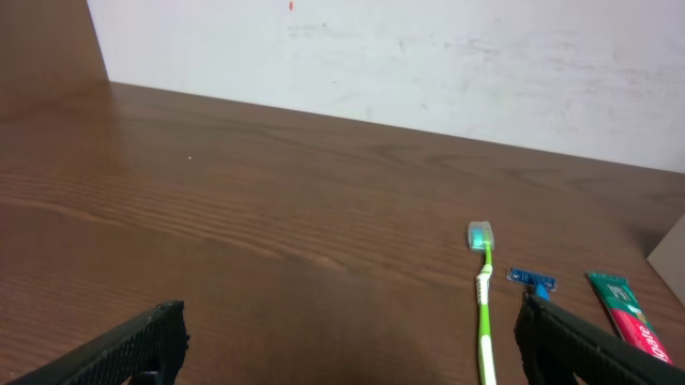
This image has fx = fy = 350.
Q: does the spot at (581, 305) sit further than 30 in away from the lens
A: No.
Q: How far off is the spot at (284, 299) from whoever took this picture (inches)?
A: 11.3 in.
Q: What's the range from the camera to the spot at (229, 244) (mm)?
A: 334 mm.
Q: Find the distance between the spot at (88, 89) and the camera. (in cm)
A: 62.6 cm.
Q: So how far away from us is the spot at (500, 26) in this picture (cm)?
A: 49.8 cm.
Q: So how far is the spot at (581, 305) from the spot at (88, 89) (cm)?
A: 80.5 cm.
